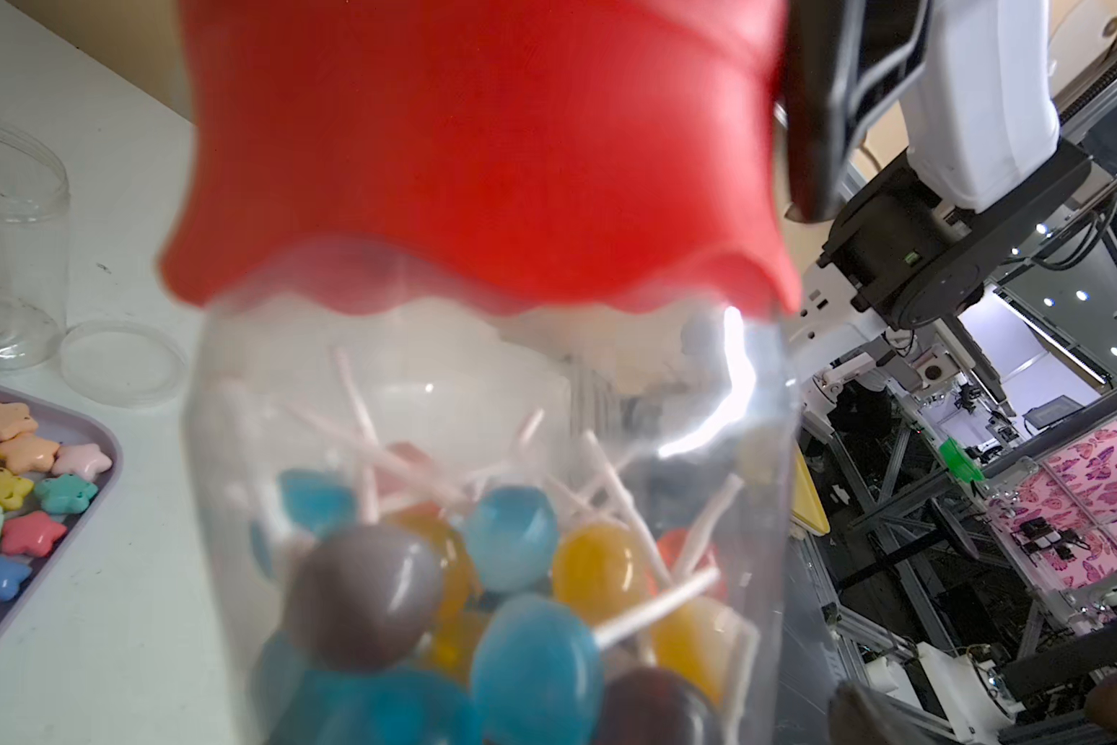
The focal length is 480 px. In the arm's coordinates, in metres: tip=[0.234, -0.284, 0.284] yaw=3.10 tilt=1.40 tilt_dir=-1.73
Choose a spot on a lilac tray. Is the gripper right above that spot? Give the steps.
Lilac tray: at (71, 428)
Spot straight below the gripper: below the picture
Error right in the picture ≈ -0.209 m
Error up in the picture ≈ 0.186 m
Picture right, in the arm's axes = (cos(yaw), sin(yaw)) = (cos(3.10), sin(3.10)) = (-0.999, 0.042)
Picture up, in the arm's axes = (-sin(yaw), cos(yaw)) = (-0.042, -0.999)
Move = error right × picture right + error up × picture up = -0.209 × (-0.999, 0.042) + 0.186 × (-0.042, -0.999) = (0.201, -0.195) m
Target = tip + move = (0.234, -0.284) + (0.201, -0.195) = (0.435, -0.479) m
Length of the move = √(0.201² + (-0.195)²) = 0.280 m
Lined up (within 0.02 m)? 0.280 ≥ 0.02, so no
